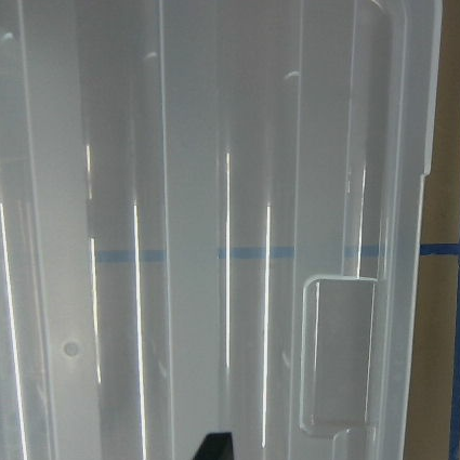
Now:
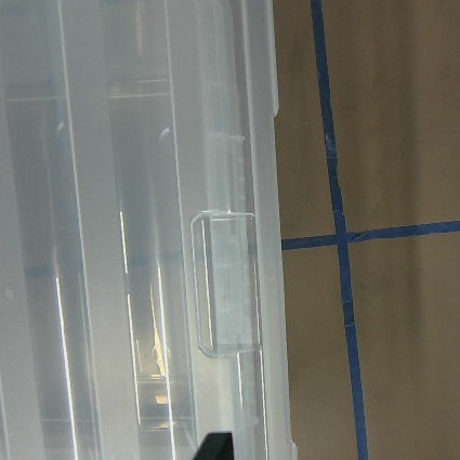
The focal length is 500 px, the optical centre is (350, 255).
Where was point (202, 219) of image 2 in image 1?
moved
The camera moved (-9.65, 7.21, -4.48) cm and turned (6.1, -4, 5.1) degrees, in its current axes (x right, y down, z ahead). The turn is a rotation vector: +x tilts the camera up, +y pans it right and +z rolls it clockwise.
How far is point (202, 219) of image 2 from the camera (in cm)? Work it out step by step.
Match in image 1: it moved, so can't triangulate
Estimated depth ≈ 32.4 cm
